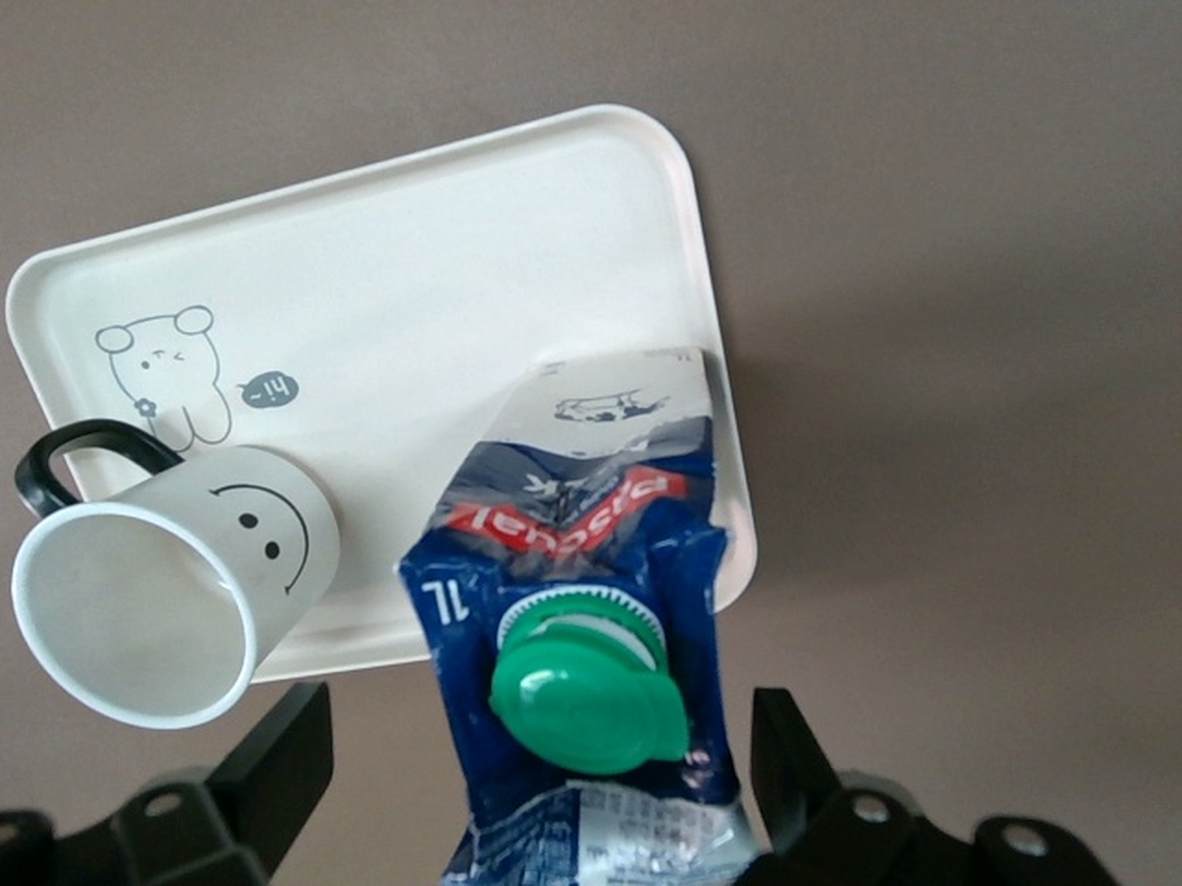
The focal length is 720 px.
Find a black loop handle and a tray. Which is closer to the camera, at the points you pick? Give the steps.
Black loop handle: pixel (39, 488), depth ≈ 26.9 cm
Tray: pixel (346, 322), depth ≈ 31.2 cm
Compare the depths: 26.9 < 31.2
Closer to the camera: black loop handle
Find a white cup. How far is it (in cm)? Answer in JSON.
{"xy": [157, 589], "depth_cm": 31.5}
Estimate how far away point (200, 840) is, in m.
0.099
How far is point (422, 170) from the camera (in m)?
0.290
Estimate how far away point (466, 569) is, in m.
0.131
